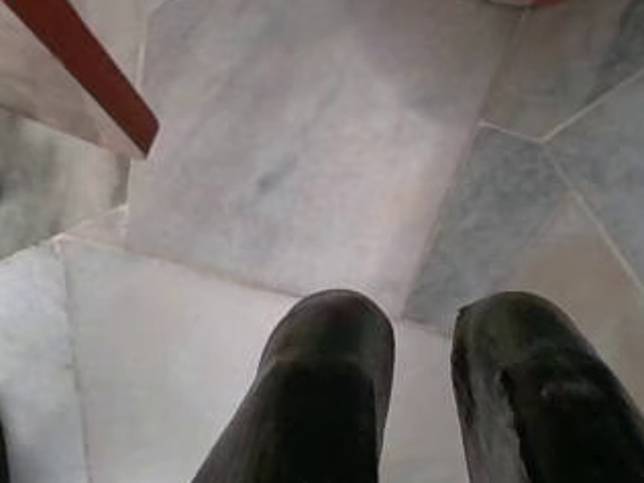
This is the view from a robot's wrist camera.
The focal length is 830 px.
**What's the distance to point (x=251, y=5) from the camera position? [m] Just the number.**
0.694

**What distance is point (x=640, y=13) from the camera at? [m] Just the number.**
0.674

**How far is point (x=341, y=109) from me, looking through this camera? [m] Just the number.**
0.681

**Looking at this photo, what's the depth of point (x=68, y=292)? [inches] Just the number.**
26.6

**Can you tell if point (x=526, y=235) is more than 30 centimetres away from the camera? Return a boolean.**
true

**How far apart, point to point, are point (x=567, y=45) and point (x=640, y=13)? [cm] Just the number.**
6.8

